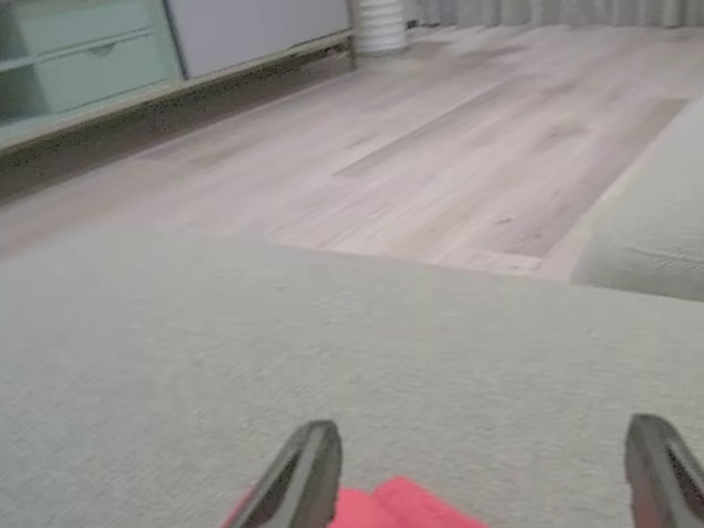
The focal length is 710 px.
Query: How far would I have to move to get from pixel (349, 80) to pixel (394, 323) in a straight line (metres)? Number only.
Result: 2.77
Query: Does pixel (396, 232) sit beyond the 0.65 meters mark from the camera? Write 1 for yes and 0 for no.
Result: 1
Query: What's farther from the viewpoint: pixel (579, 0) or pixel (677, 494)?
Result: pixel (579, 0)
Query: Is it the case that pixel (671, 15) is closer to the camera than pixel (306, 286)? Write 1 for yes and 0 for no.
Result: 0
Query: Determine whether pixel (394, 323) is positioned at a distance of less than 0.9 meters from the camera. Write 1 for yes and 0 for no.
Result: 1
